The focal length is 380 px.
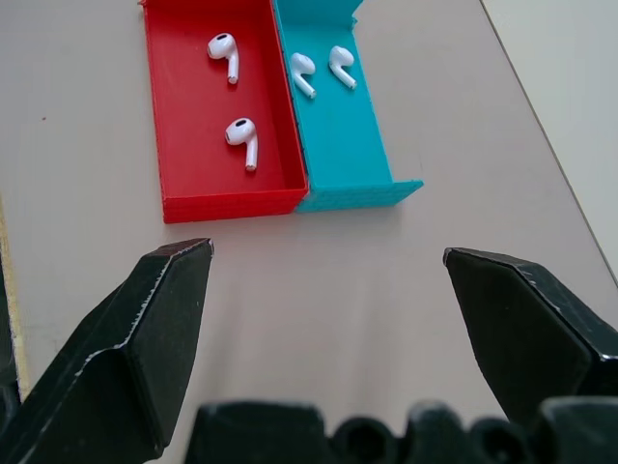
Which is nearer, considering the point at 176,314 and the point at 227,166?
the point at 176,314

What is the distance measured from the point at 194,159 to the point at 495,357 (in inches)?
7.14

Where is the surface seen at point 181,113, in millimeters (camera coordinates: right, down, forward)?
(-72, -68, 221)

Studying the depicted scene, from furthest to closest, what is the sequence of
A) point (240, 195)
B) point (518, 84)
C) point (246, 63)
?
point (518, 84) > point (246, 63) > point (240, 195)

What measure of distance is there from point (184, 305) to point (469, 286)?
65 mm

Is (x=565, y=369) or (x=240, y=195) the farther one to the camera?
(x=240, y=195)

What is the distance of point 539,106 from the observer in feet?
1.124

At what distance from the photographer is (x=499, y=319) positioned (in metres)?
0.079

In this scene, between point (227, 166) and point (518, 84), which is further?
point (518, 84)

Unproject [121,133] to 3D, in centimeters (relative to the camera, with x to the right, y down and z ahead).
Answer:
(-10.1, -5.4, 21.0)

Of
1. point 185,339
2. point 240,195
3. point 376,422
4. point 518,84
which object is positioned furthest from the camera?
point 518,84

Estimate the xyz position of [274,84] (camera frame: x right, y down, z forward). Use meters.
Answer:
(-0.018, -0.090, 0.234)

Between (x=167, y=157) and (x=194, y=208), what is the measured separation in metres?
0.042

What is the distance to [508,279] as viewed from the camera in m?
0.074

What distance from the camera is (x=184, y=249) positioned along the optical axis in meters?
0.082

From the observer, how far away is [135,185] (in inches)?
7.99

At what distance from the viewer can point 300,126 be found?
210 mm

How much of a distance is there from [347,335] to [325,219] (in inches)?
2.69

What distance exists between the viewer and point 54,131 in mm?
198

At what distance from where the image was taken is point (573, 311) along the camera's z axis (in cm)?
6.4

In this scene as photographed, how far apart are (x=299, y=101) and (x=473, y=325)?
7.79 inches

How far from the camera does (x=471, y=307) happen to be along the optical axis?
0.090 metres

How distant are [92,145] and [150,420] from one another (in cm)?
18.1
